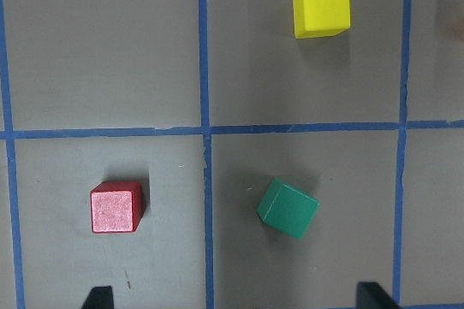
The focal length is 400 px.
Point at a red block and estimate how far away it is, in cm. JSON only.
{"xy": [116, 200], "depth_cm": 44.0}
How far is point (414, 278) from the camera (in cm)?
51.0
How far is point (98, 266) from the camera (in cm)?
50.1
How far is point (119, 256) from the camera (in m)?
0.500
